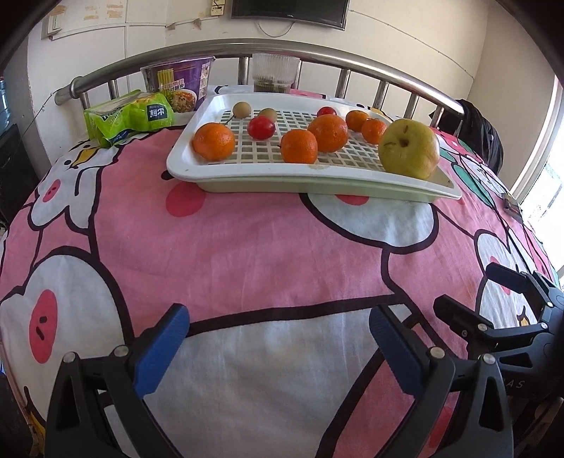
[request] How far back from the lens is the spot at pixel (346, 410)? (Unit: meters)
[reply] 0.087 m
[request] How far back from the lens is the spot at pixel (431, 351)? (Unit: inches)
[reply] 2.4 in
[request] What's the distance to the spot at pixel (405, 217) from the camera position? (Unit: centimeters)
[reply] 19.0 cm
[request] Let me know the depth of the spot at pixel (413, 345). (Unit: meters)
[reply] 0.068 m
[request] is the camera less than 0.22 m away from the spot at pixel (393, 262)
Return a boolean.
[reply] true
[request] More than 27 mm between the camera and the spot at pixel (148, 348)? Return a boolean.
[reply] true
